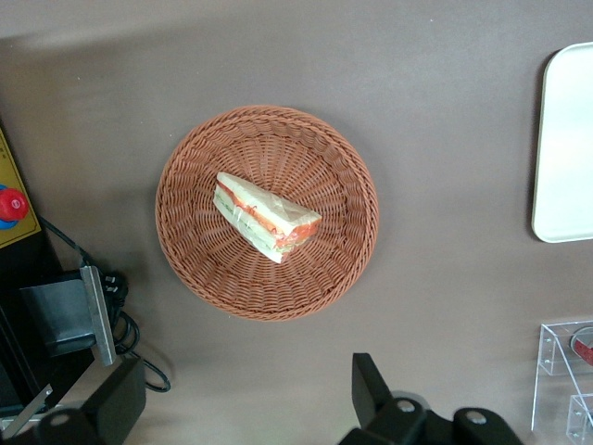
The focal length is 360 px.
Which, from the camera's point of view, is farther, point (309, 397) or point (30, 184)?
point (309, 397)

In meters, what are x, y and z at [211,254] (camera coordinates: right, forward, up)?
(-0.129, 0.531, -0.040)

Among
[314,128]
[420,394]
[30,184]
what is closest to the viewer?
[314,128]

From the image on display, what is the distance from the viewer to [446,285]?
0.556 meters

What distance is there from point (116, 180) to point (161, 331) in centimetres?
25.0

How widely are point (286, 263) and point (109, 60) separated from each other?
14.20 inches

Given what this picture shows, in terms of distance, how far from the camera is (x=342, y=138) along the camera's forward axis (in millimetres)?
436

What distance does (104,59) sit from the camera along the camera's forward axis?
465mm

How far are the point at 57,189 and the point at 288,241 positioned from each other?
0.360 meters

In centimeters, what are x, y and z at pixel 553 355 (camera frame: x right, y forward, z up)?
(42.1, 59.1, -21.3)

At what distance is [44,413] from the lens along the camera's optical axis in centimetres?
49.1

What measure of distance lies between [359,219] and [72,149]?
0.410 meters

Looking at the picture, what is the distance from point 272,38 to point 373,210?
0.255 meters

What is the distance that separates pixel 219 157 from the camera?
488 millimetres

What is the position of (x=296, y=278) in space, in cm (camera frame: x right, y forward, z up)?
(-0.3, 53.8, -7.7)

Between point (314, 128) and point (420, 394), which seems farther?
point (420, 394)

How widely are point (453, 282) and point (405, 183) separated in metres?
0.178

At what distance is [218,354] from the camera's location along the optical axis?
595 mm

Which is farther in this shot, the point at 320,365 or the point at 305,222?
the point at 320,365

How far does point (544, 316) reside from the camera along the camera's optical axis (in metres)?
0.571

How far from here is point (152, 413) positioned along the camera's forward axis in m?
0.633

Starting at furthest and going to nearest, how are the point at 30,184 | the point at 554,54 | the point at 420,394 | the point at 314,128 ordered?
the point at 420,394 → the point at 30,184 → the point at 554,54 → the point at 314,128

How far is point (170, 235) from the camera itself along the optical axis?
19.12 inches
